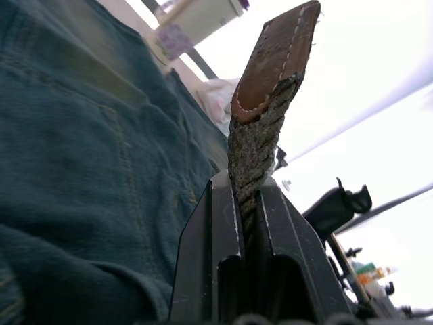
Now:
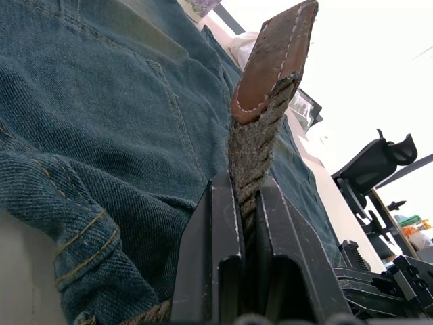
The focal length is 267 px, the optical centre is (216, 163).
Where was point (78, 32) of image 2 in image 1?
[21, 78]
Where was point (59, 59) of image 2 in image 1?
out of view
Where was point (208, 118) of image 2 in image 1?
[159, 169]
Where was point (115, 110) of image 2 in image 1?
[49, 165]
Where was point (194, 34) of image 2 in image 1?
[157, 78]
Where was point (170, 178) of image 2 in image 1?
[104, 242]
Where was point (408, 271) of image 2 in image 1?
out of view
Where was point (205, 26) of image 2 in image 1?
[173, 69]
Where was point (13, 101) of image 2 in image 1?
out of view
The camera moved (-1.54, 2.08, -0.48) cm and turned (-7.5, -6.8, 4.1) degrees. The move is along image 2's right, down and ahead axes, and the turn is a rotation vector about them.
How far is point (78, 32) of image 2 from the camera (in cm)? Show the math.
Same point in image 1: (21, 78)
Lens distortion: small
With the camera's turn undone = (21, 78) rotated by (7.5, 6.8, -4.1) degrees = (52, 59)
Disparity in y = 59 − 32 = 27 px
Pixels from centre = 59 − 163 = -104 px
Depth = (focal length × move down − pixels from centre × move ahead) / disparity = (267 × 2.08 − (-104) × (-0.48)) / 27 = (555.36 − 49.92) / 27 = 505.44 / 27 = 18.7 cm
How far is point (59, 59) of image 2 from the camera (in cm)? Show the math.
Same point in image 1: out of view, so can't triangulate
Estimated depth ≈ 15.6 cm
